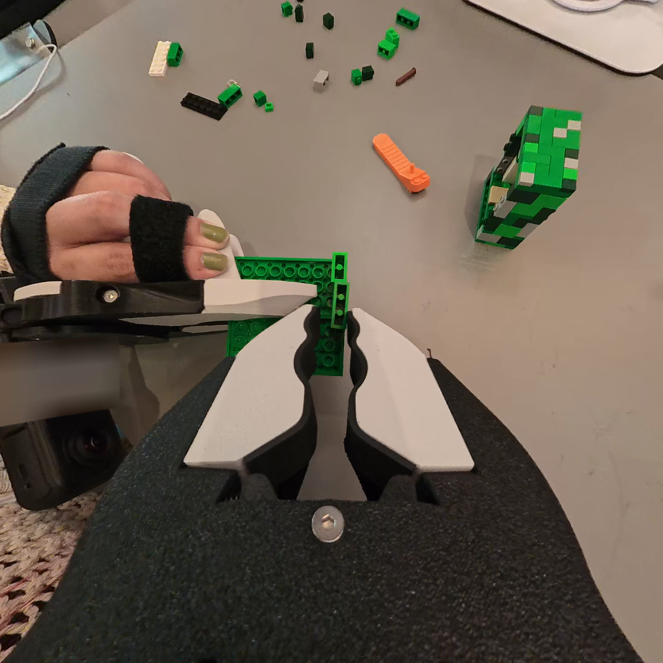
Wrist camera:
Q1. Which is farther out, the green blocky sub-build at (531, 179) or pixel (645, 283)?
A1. Pixel (645, 283)

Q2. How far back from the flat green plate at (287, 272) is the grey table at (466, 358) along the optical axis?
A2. 0.053 m

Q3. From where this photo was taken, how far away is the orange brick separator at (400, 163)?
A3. 0.251 m

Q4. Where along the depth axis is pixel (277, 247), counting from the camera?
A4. 0.243 m

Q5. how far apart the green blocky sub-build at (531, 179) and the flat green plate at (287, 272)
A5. 0.161 m

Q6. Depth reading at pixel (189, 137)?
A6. 0.279 m

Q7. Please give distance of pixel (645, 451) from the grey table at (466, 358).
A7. 0.127 m

